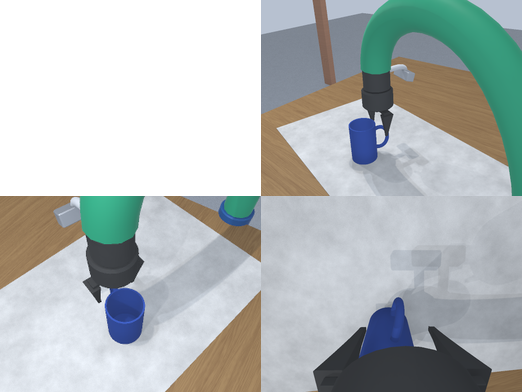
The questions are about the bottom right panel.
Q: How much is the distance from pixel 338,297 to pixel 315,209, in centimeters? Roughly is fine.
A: 13 centimeters.
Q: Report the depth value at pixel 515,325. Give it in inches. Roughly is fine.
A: 9 inches.
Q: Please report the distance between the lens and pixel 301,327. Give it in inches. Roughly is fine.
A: 9 inches.
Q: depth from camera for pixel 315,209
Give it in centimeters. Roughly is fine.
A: 17 centimeters.
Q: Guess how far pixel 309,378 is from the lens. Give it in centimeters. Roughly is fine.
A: 27 centimeters.
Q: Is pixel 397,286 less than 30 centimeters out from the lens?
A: Yes.
